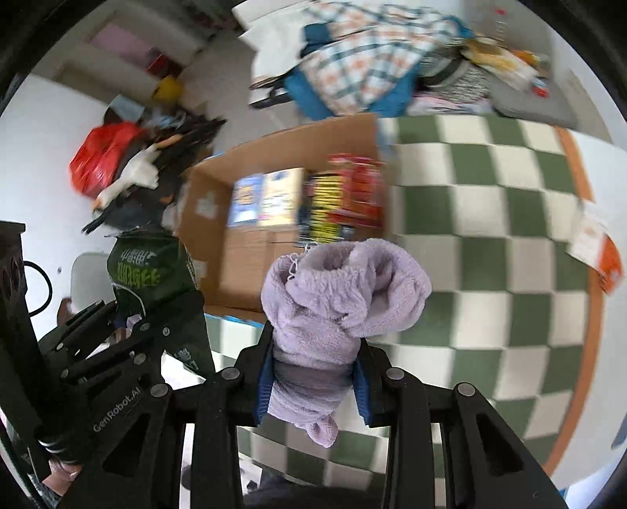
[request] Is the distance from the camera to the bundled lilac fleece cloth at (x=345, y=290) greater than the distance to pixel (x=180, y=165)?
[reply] no
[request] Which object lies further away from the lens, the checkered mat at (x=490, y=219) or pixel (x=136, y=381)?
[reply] the checkered mat at (x=490, y=219)
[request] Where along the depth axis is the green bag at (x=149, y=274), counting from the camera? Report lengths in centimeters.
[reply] 12.5 centimeters
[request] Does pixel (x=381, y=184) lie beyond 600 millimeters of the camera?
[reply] no
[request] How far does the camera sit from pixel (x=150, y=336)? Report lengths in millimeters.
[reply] 106 millimeters
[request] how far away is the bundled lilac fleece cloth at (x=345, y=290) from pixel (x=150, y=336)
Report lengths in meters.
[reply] 0.105 meters
